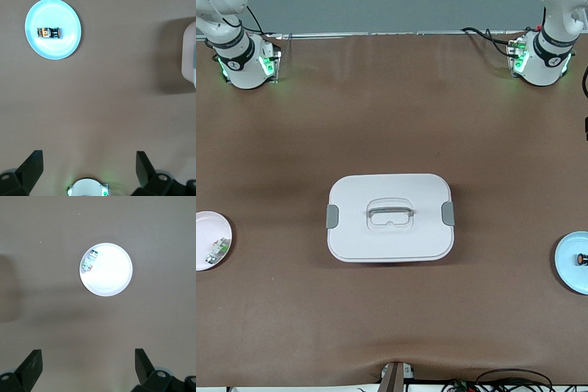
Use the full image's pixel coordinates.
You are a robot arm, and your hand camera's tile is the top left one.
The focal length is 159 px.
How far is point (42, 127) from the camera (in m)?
0.647
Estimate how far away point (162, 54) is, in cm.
54.7
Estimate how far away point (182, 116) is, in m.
0.618
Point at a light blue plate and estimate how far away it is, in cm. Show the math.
Position in the image: (69, 45)
Edges: (25, 30), (81, 30)
Size in the image = 81 - 25 = 56 px
True size ~ 18.5 cm
Distance from the camera = focal length * true size / size in the image = 159 * 18.5 / 56 = 52.5 cm
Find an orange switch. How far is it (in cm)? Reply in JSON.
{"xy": [49, 32], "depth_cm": 49.9}
